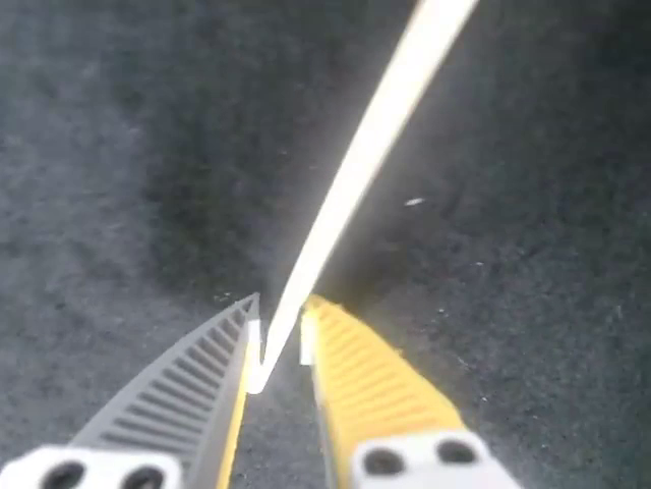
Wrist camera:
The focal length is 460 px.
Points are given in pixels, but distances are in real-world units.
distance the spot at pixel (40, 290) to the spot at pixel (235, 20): 3.7 inches
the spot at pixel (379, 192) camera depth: 4.6 inches
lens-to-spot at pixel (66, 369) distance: 5.7 inches
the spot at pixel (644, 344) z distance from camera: 5.1 inches
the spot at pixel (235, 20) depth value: 4.0 inches
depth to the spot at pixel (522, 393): 5.4 inches
